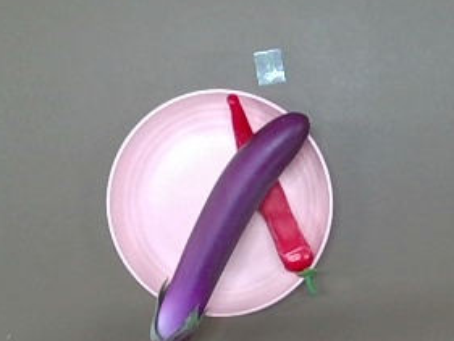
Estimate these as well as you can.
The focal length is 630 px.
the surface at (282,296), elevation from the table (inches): 1.1
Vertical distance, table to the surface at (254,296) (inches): 0.8
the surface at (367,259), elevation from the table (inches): 0.0
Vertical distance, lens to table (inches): 22.3
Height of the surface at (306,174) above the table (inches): 0.6
